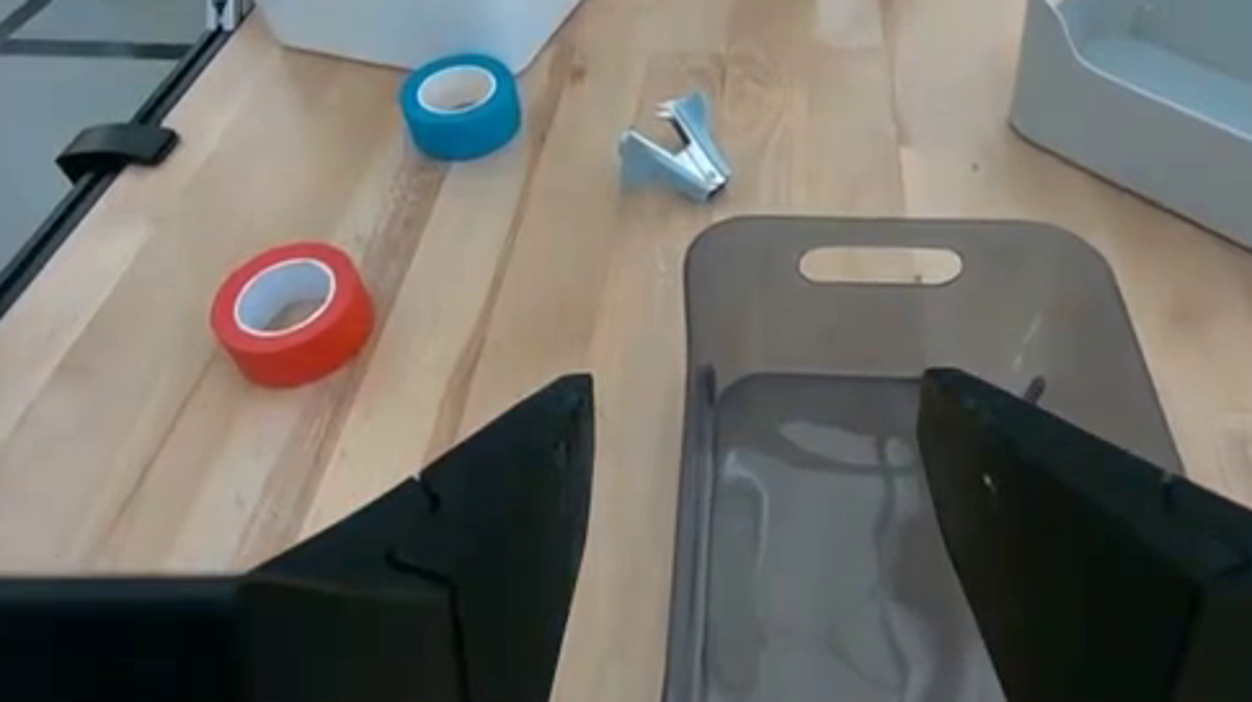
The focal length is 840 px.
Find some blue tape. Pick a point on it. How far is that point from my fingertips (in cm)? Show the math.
Where the fingertips would meet: pixel (755, 404), depth ≈ 10.9 cm
Blue tape: pixel (460, 135), depth ≈ 43.7 cm
Forward = object depth - fingertip depth = 43.7 - 10.9 = 32.8 cm
Right of the fingertips ≈ -12.3 cm
Down from the fingertips ≈ -8.5 cm
Straight-line distance = √(forward² + right² + down²) = √(32.8² + (-12.3)² + (-8.5)²) = 36.0 cm
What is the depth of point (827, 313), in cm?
32.0
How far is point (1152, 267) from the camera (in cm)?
37.5
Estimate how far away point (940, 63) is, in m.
0.487
